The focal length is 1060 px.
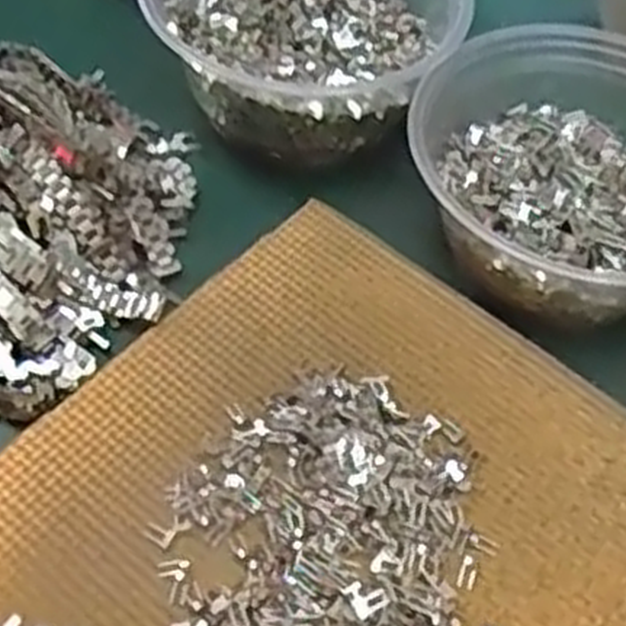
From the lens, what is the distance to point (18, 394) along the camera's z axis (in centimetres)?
37.4

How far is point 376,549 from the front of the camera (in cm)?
34.2

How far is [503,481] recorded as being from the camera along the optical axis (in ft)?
1.199

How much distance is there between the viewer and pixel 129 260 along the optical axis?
0.412 metres

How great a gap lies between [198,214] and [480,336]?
0.130m

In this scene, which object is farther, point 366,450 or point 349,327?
point 349,327

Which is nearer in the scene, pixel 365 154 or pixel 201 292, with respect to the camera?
pixel 201 292

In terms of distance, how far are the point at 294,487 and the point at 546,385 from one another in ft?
0.349

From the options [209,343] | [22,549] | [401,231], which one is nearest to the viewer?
[22,549]

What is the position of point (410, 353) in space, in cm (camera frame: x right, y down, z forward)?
(3.7, 1.5, 39.6)

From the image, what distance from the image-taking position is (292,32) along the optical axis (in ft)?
1.609

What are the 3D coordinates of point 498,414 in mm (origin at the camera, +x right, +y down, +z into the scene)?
(68, 37, 384)

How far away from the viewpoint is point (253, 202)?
1.531ft

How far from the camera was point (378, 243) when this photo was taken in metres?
0.428

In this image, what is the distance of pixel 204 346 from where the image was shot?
0.394 metres

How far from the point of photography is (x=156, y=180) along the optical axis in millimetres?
437

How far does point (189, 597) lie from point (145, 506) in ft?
0.121

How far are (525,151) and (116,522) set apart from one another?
0.219 meters

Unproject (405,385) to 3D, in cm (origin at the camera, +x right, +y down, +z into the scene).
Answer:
(3.4, 2.7, 38.5)

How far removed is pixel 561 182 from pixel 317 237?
100 mm

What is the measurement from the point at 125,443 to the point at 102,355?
4.5cm

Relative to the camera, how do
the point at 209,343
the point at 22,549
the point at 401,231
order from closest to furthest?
the point at 22,549
the point at 209,343
the point at 401,231

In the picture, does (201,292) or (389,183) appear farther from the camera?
(389,183)
